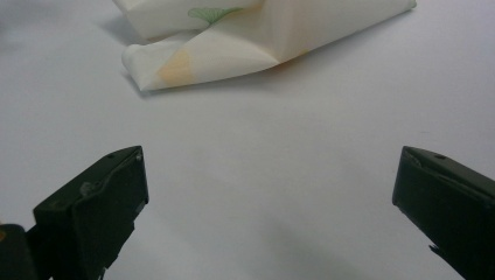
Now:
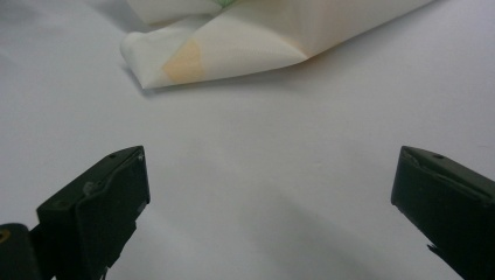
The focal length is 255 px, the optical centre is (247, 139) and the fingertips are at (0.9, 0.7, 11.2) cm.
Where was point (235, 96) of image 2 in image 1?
[220, 97]
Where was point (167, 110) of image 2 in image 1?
[161, 109]
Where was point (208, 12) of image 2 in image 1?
[197, 28]
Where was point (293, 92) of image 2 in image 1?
[271, 94]
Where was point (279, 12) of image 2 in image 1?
[257, 27]
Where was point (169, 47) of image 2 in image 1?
[163, 56]
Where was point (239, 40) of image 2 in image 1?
[223, 49]
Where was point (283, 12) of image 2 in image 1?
[260, 27]
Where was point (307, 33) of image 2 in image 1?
[278, 42]
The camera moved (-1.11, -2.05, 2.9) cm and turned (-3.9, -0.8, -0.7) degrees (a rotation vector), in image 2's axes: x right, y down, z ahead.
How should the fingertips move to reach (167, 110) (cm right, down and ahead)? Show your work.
Match in image 1: (161, 109)
Lens distortion: small
Corrected for the turn = (161, 109) rotated by (3.9, 0.8, 0.7) degrees = (165, 90)
Shift in y = 90 - 110 = -20 px
Pixels from centre = 90 - 139 = -49 px
Depth = (focal length × move down - pixels from centre × move ahead) / shift = (255 × (-2.05) - (-49) × 2.9) / (-20) = (-522.75 - (-142.1)) / (-20) = -380.65 / (-20) = 19.0 cm
Right of the camera = (x - centre x) × depth / focal length = (167 - 247) × 19.0 / 255 = -6.0 cm
Down from the camera = (y - centre y) × depth / focal length = (110 - 139) × 19.0 / 255 = -2.2 cm
From the fingertips = (right, down, depth) - fingertips = (-6.0, -2.2, 19.0) - (0.9, 0.7, 11.2) = (-6.9, -2.9, 7.8) cm
Between the fingers? no
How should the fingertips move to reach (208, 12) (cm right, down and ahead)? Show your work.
Match in image 1: (197, 28)
Lens distortion: small
Corrected for the turn = (197, 28) rotated by (3.9, 0.8, 0.7) degrees = (201, 6)
Shift in x = 201 - 208 = -7 px, too small to triangulate
Depth ≈ 21.4 cm
Right of the camera = (x - centre x) × depth / focal length = (208 - 247) × 21.4 / 255 = -3.3 cm
Down from the camera = (y - centre y) × depth / focal length = (12 - 139) × 21.4 / 255 = -10.7 cm
From the fingertips = (right, down, depth) - fingertips = (-3.3, -10.7, 21.4) - (0.9, 0.7, 11.2) = (-4.2, -11.4, 10.2) cm
Between the fingers? no
